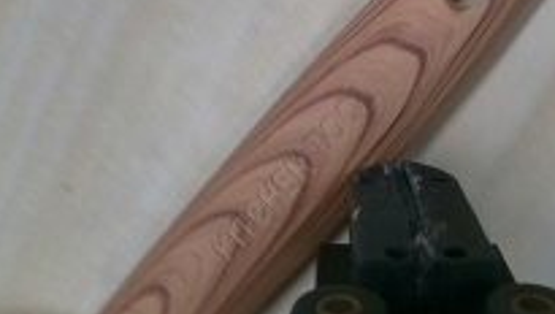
Operator: What's the depth of the spot at column 420, row 263 in this frame, in centimeters? Round it. Return JSON.
Robot: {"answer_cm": 7}
Operator: What's the depth of the spot at column 542, row 1 in this frame, in centimeters? Round it. Return JSON.
Robot: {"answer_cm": 11}
Operator: What's the depth of the spot at column 201, row 44 in this frame, in centimeters? Round it. Return JSON.
Robot: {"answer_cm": 12}
Operator: What's the depth of the spot at column 215, row 52 in this frame, in centimeters? Round it. Return JSON.
Robot: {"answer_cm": 12}
Operator: What's the depth of the spot at column 488, row 207 in this frame, in centimeters? Round it. Return JSON.
Robot: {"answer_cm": 11}
Operator: What's the depth of the spot at column 496, row 136 in this frame, in centimeters? Round it. Return JSON.
Robot: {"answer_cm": 11}
Operator: The spot at column 296, row 285 is less than 7 centimeters from camera, true? Return JSON.
Robot: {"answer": false}
